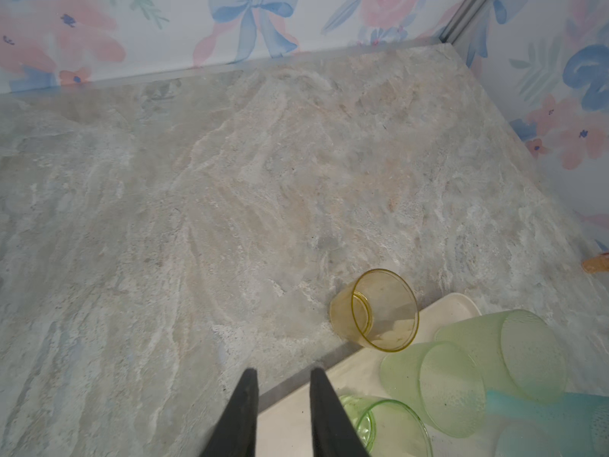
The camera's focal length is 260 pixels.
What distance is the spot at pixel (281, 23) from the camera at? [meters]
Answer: I'd estimate 0.430 meters.
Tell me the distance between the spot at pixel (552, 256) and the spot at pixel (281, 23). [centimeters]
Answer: Roughly 59.0 centimeters in a straight line.
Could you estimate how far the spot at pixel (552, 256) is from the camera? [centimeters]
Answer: Close to 47.1 centimeters.
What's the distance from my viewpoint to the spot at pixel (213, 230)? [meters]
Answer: I'd say 0.310 meters.
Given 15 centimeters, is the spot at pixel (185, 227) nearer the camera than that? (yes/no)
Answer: no
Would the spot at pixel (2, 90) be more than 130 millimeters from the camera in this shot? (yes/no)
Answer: yes
